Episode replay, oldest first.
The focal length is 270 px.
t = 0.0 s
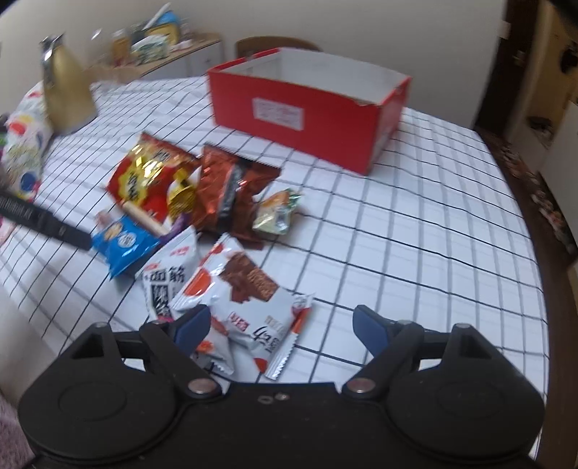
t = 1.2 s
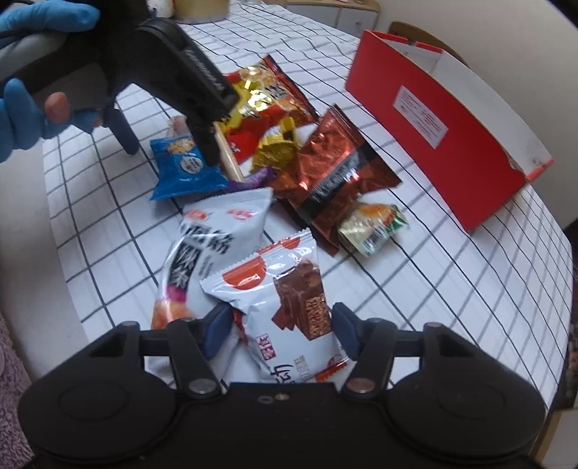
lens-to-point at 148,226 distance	205 mm
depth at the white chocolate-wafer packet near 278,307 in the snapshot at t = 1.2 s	141 mm
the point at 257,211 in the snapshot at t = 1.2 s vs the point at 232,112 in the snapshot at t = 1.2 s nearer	the point at 257,211 in the snapshot at t = 1.2 s
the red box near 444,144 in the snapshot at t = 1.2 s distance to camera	243 mm
